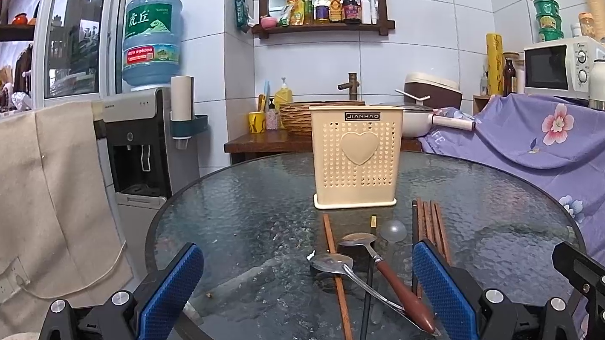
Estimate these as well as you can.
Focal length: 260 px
Question: width of the cream perforated utensil holder, in centimeters?
Answer: 13.0 centimeters

Question: Roughly how far is the single brown chopstick at column 339, row 290 from the metal spoon at column 331, row 261 in the actual scene, in centimeters?
Answer: 3.6 centimeters

Question: The cream perforated utensil holder is how far from the camera, in centimeters?
Answer: 38.5 centimeters

Question: Roughly how far is the wooden-handled spoon at column 395, row 281 from the black chopstick at column 364, row 325 in the actual scene, in centimeters?
Answer: 5.0 centimeters

